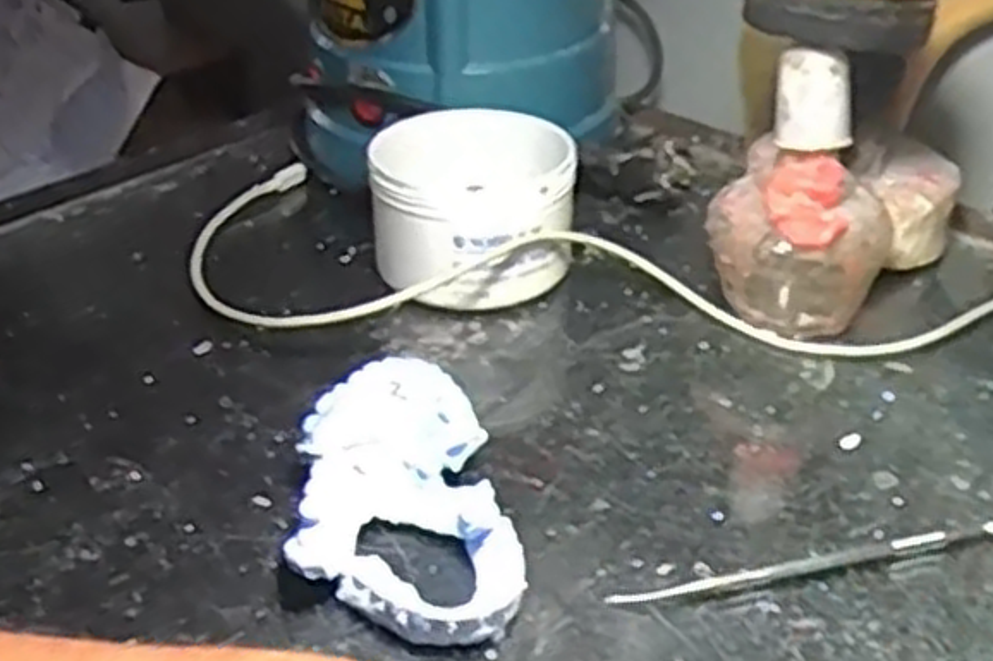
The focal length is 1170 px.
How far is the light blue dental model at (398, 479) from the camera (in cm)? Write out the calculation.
Opposite edges: (411, 357), (411, 644)
True size ~ 9.7 cm
Size in the image = 644 - 357 = 287 px
Distance = focal length * true size / size in the image = 1170 * 9.7 / 287 = 39.5 cm
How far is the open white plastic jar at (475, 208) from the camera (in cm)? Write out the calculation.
Opposite edges: (371, 209), (573, 209)
True size ~ 9.3 cm
Size in the image = 573 - 371 = 202 px
Distance = focal length * true size / size in the image = 1170 * 9.3 / 202 = 53.9 cm
